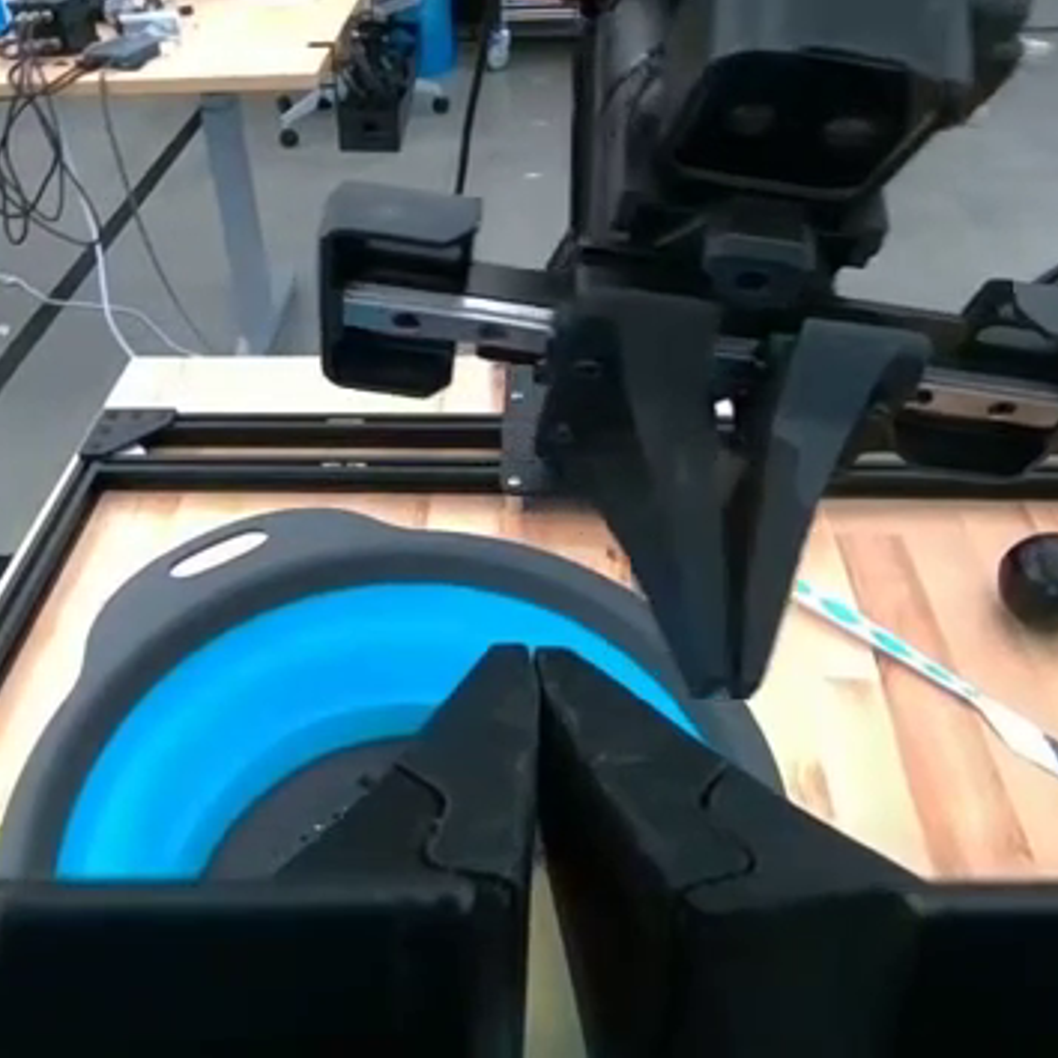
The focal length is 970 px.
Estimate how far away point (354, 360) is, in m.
0.235
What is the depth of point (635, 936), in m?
0.069
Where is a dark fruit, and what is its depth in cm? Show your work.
Position in the image: (1053, 575)
Endpoints: (1056, 536), (1056, 629)
Apparent span = 629 − 536 = 93 px
Actual span ≈ 5.4 cm
Depth = focal length × actual span ÷ apparent span = 970 × 5.4 ÷ 93 = 56.3 cm
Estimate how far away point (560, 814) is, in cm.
9.0
